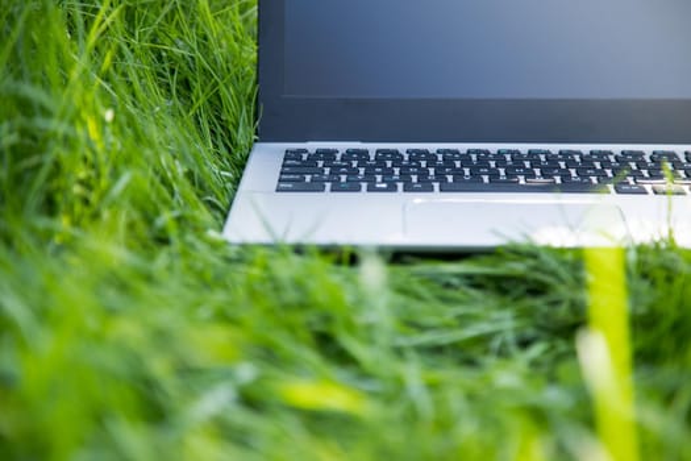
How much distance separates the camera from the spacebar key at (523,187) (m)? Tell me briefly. The distance between the lens and the spacebar key at (523,187) is 0.838 m.
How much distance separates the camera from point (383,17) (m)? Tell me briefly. The distance between the lens and point (383,17) is 0.902 m.
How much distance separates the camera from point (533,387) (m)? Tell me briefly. The distance between the lens and point (533,387) is 0.656 m.
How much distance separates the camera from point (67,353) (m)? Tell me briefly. The distance between the lens and point (67,353) is 0.615 m.
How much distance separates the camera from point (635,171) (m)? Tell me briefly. The distance between the lens and point (635,171) is 0.862 m.
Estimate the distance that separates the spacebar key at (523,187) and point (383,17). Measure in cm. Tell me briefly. The distance of the spacebar key at (523,187) from point (383,17) is about 14.9 cm.
